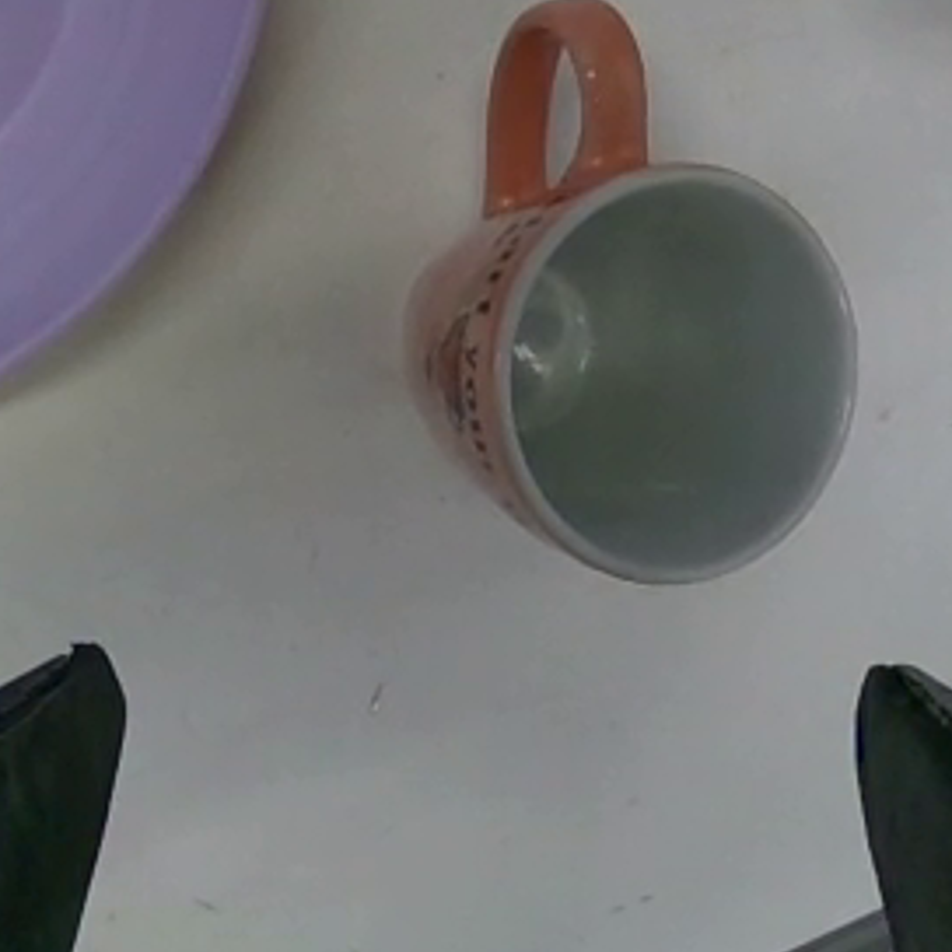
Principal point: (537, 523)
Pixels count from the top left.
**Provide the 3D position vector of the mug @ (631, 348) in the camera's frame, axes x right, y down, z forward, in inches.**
(0.8, -1.5, 11.6)

